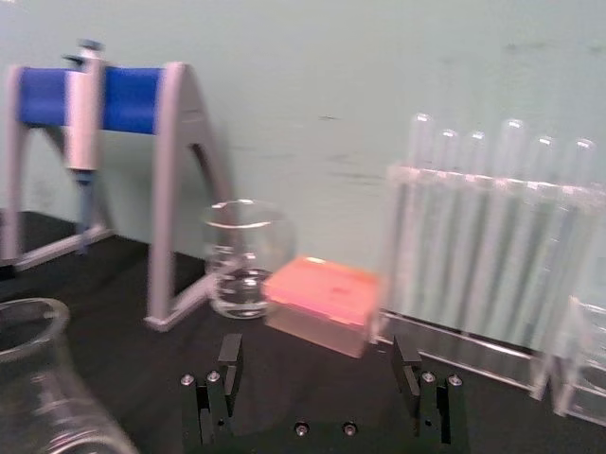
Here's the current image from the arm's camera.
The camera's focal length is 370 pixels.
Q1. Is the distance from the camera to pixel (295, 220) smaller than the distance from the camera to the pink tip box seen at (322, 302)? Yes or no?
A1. no

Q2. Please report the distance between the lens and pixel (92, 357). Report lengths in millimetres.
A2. The depth is 368 millimetres.

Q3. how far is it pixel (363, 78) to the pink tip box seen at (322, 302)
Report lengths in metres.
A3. Roughly 0.23 metres.

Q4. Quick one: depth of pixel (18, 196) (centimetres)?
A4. Approximately 51 centimetres.

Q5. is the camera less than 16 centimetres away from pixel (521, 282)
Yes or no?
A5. no

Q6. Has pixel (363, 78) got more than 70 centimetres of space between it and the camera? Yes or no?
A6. no

